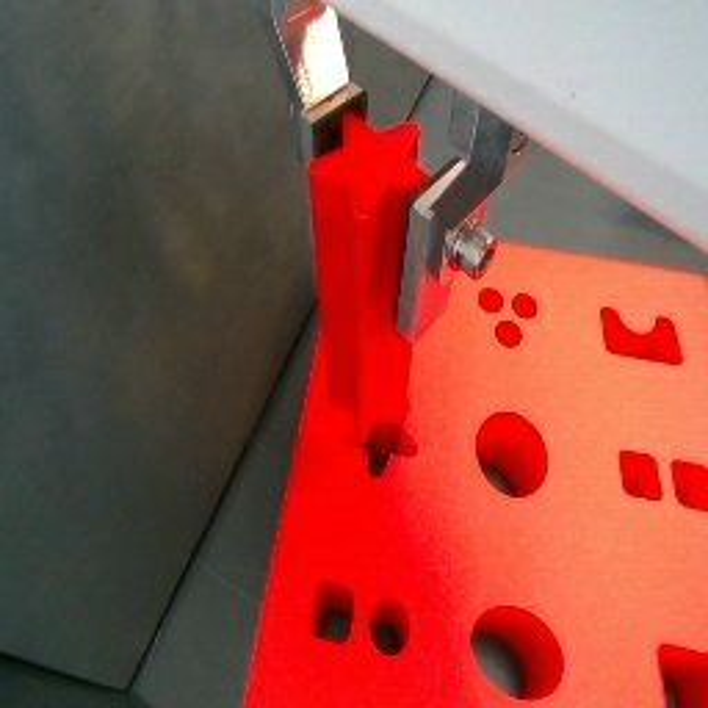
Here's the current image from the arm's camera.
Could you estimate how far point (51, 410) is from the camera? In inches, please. 8.0 inches
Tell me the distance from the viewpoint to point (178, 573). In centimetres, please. 23.7 centimetres
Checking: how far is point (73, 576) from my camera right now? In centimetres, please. 20.3 centimetres
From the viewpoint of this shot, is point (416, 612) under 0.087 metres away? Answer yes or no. no
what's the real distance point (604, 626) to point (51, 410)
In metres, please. 0.259 metres
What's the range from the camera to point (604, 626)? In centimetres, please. 18.3 centimetres
